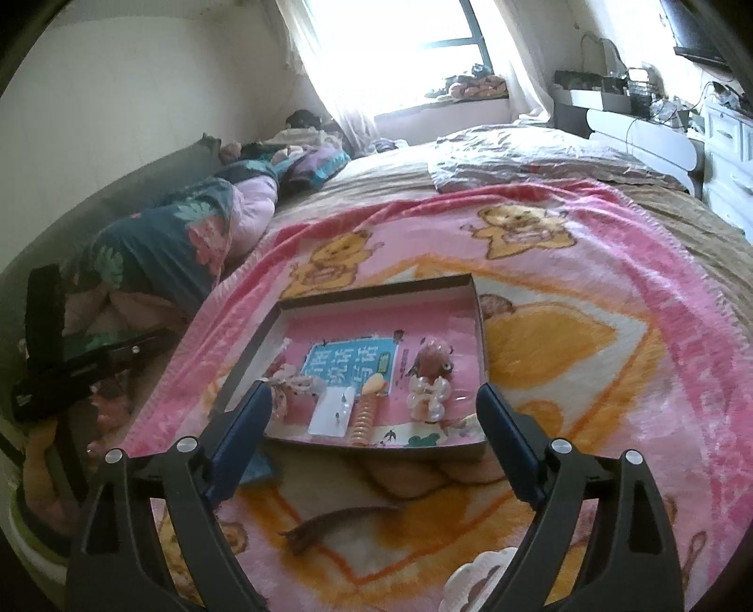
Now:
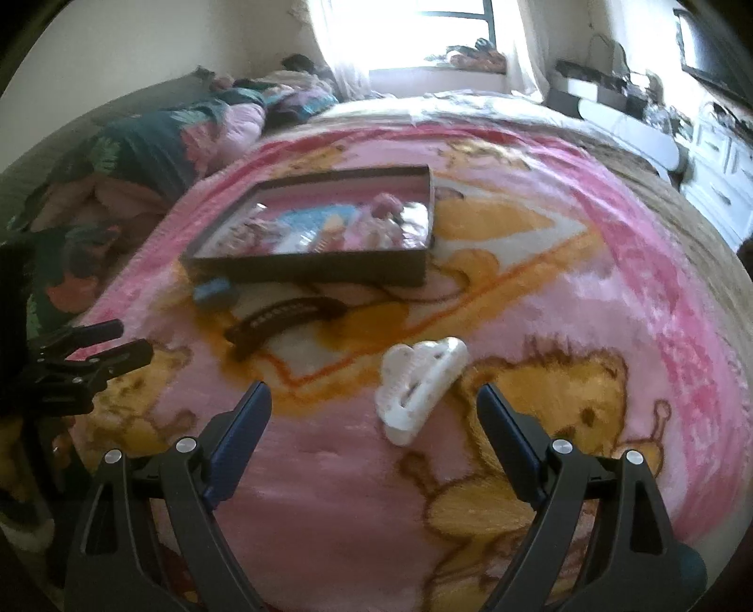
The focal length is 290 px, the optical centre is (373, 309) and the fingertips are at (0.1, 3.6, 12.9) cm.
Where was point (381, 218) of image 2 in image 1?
[430, 380]
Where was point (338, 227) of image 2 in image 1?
[380, 385]
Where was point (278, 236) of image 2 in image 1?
[313, 395]
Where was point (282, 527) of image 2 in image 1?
out of view
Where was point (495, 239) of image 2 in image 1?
[556, 378]
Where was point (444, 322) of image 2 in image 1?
[505, 509]
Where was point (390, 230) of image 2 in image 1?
[441, 393]
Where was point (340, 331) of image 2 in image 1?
[398, 528]
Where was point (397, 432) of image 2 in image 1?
out of view
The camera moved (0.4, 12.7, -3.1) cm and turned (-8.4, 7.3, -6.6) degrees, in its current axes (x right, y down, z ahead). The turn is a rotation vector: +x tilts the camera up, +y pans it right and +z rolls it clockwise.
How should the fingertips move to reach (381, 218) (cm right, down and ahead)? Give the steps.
In image 1: (430, 380)
Lens distortion: small
With the camera's turn undone = (430, 380) rotated by (8.4, -7.3, 6.6) degrees = (386, 339)
Parallax in y = 339 - 218 = 121 px
Pixels from centre = 339 - 309 = 30 px
Depth = (focal length * move down - pixels from centre * move ahead) / parallax = (290 * 12.7 - 30 * (-3.1)) / 121 = (3683 - (-93)) / 121 = 3776 / 121 = 31.2 cm
Right of the camera ~ 0.9 cm
Down from the camera ~ -10.1 cm
Offset = (right, down, depth) - fingertips = (0.9, -10.1, 31.2) - (0.1, 3.6, 12.9) = (0.8, -13.7, 18.3) cm
Would the fingertips close on that exact spot? no
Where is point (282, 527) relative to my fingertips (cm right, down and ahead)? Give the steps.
In image 1: out of view, so can't triangulate
Estimated depth ~ 13.3 cm
Right of the camera ~ -5.6 cm
Down from the camera ~ 13.4 cm
Offset = (right, down, depth) - fingertips = (-5.6, 13.4, 13.3) - (0.1, 3.6, 12.9) = (-5.7, 9.8, 0.4) cm
Would the fingertips close on that exact spot? no
